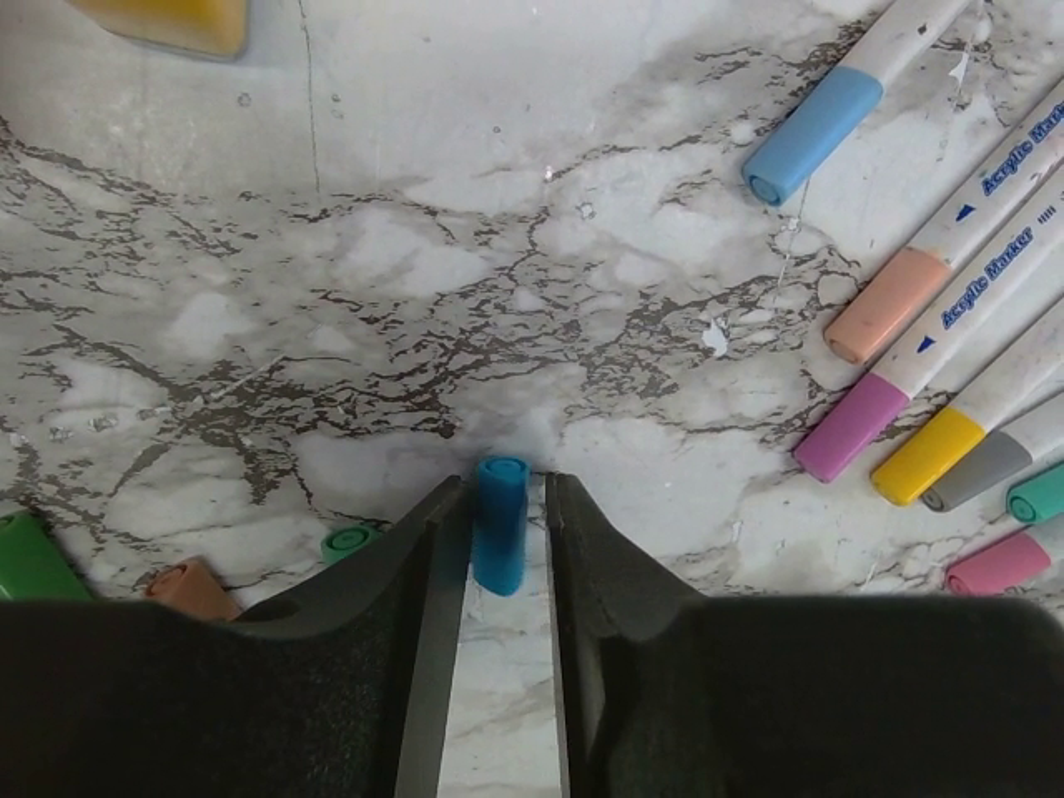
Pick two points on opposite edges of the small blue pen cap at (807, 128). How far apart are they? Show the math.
Real size ~ 1.2 cm
Edge pixels: (792, 114), (832, 152)
Apparent size = sqrt((832 - 792)**2 + (152 - 114)**2) = 55 px
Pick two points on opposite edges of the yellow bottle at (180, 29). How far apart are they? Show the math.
Real size ~ 2.0 cm
Edge pixels: (105, 29), (245, 29)
Apparent size = 245 - 105 = 140 px
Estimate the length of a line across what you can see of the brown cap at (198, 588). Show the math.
Real size ~ 1.7 cm
Edge pixels: (160, 572), (236, 605)
Apparent size = sqrt((236 - 160)**2 + (605 - 572)**2) = 83 px
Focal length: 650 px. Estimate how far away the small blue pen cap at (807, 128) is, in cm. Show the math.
Distance = focal length * real size / apparent size = 650 * 1.2 / 55 = 14.2 cm
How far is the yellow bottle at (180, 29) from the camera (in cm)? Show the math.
Distance = focal length * real size / apparent size = 650 * 2.0 / 140 = 9.3 cm
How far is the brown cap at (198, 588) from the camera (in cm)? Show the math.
Distance = focal length * real size / apparent size = 650 * 1.7 / 83 = 13.3 cm
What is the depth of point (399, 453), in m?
0.145
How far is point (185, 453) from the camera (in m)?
0.131
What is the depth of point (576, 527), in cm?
10.7
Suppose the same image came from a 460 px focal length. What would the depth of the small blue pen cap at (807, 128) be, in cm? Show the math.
Distance = focal length * real size / apparent size = 460 * 1.2 / 55 = 10.0 cm
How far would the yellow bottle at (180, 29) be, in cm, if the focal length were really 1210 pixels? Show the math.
Distance = focal length * real size / apparent size = 1210 * 2.0 / 140 = 17.3 cm
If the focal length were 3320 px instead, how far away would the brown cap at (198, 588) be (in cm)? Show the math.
Distance = focal length * real size / apparent size = 3320 * 1.7 / 83 = 68.0 cm
